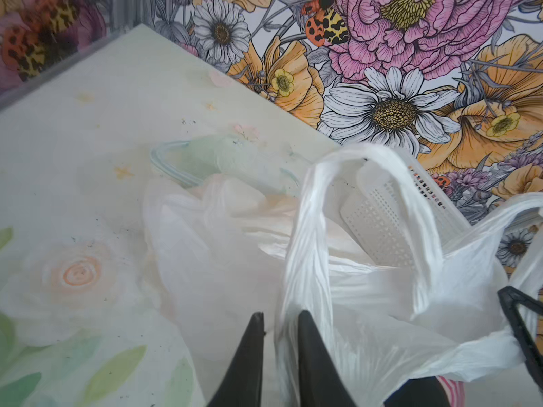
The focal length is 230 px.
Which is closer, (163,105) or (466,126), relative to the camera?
(163,105)

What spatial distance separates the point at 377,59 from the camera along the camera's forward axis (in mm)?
483

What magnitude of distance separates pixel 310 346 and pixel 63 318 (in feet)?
0.93

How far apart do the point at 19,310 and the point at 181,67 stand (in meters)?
0.45

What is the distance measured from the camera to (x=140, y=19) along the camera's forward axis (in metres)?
0.52

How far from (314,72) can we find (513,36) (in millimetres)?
381

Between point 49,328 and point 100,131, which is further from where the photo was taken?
point 100,131

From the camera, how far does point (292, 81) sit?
1.830 feet

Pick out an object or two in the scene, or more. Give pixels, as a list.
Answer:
- clear container (190, 158)

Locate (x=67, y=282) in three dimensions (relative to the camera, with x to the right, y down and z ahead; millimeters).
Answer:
(-215, 78, 256)

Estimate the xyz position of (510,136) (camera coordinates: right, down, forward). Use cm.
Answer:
(59.8, -15.7, 53.8)

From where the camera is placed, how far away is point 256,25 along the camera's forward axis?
48.7 centimetres

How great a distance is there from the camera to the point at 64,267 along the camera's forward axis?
261mm

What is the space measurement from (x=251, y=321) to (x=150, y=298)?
0.810 feet

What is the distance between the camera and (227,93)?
0.52 m

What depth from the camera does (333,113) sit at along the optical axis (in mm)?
594

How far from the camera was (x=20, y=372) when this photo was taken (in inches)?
8.50
